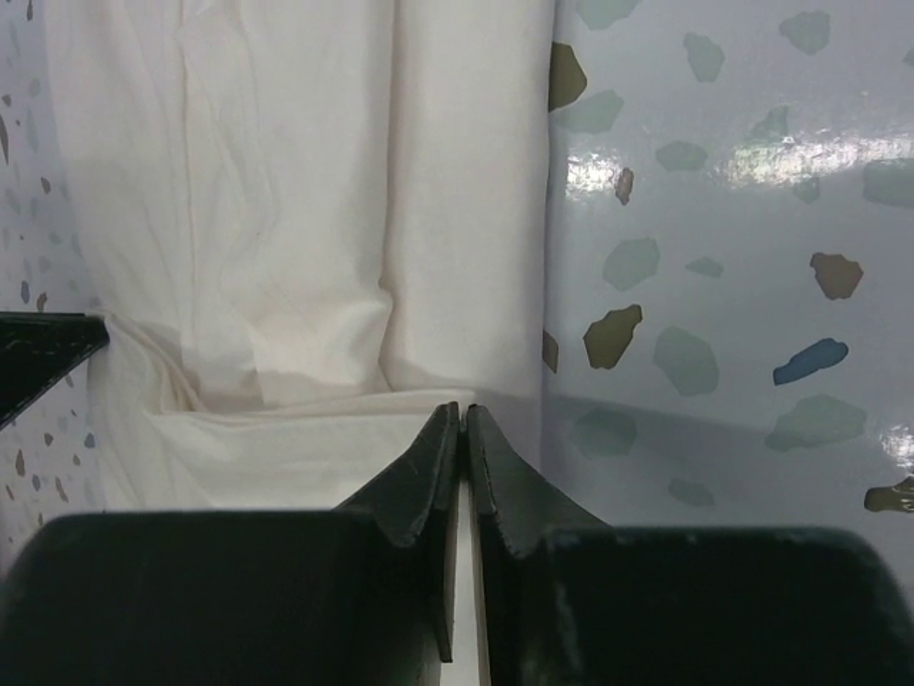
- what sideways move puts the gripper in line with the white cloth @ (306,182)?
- 5.0 centimetres to the left
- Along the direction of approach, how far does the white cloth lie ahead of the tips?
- roughly 7.1 centimetres
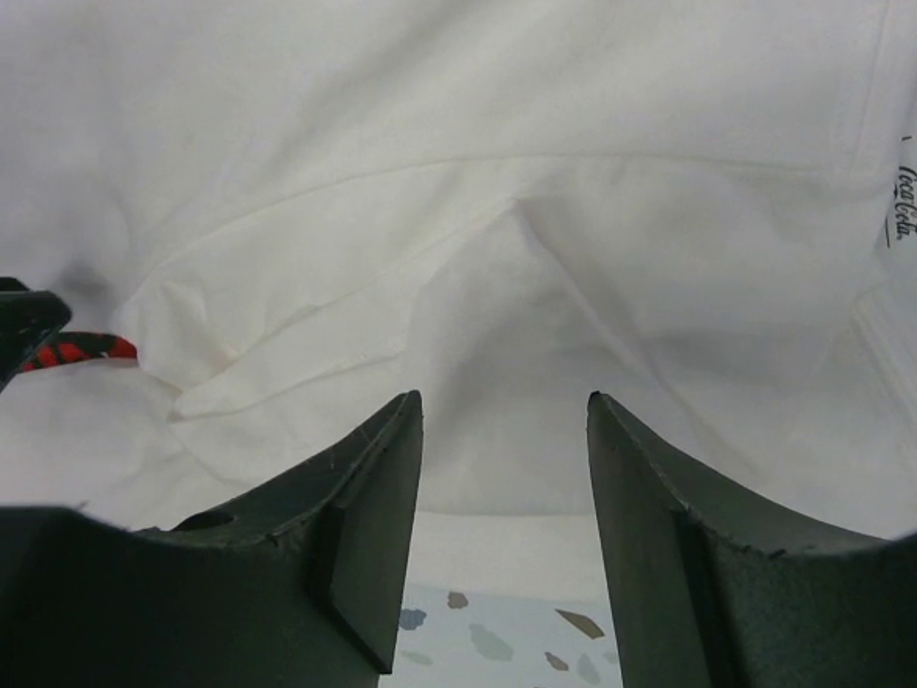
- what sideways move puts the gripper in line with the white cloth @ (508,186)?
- 0.1 centimetres to the right
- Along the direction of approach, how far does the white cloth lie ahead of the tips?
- roughly 6.2 centimetres
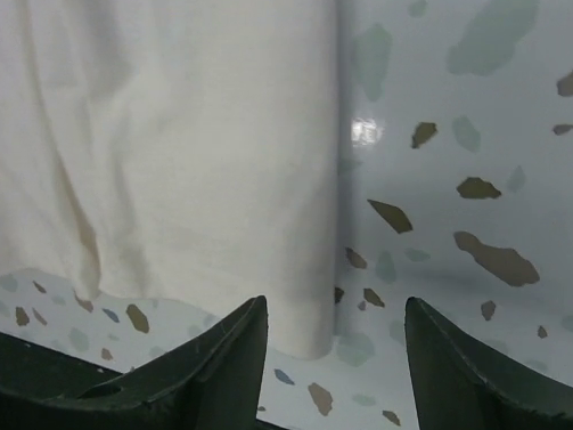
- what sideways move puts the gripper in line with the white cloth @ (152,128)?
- 7.5 centimetres to the left
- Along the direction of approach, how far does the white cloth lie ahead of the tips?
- roughly 7.2 centimetres
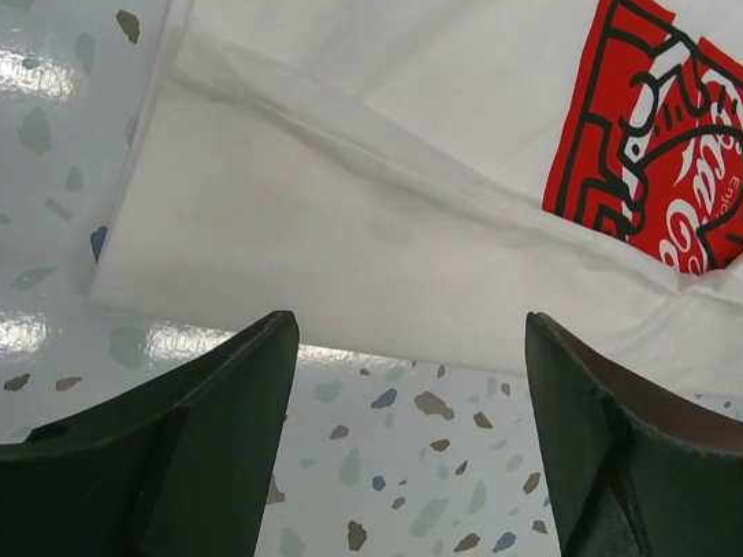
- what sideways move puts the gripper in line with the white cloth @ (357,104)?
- 3.0 centimetres to the left
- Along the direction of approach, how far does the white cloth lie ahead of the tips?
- roughly 14.1 centimetres
